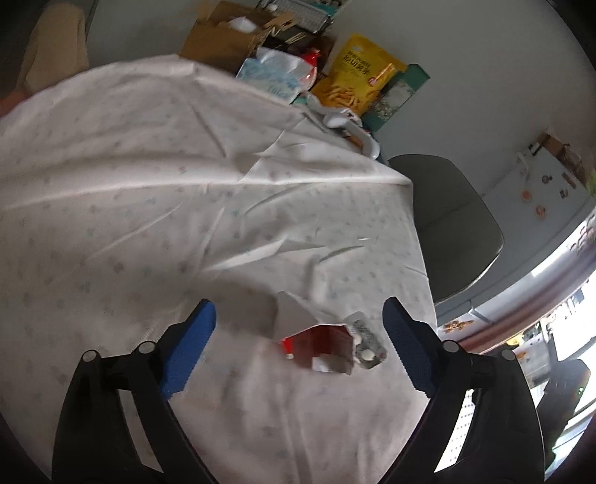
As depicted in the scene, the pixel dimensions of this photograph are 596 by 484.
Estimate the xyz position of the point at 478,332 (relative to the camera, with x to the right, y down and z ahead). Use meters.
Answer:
(1.133, 0.591, 1.011)

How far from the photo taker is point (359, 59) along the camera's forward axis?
21.39 inches

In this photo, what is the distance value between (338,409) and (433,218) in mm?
647

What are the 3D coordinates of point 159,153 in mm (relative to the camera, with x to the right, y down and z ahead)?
(-134, -82, 182)

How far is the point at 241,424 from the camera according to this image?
10.1cm

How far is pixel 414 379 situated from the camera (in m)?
0.071

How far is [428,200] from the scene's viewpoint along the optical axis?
0.626 meters

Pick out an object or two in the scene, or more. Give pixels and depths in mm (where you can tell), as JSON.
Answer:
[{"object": "foil blister pack", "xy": [367, 344]}, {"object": "red-and-white torn wrapper", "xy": [320, 344]}, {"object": "bench", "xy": [130, 209], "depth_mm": 141}]

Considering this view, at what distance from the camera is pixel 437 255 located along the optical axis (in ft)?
1.810

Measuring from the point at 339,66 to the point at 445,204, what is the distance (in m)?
0.550

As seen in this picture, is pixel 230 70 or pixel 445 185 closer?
pixel 230 70

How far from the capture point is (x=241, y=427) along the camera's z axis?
0.100 m

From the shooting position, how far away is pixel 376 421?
0.142 meters

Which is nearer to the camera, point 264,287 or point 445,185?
point 264,287

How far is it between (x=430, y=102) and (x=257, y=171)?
37.48 inches

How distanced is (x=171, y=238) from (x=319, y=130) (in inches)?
15.37

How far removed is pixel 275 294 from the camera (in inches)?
6.79

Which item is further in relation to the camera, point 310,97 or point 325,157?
point 310,97
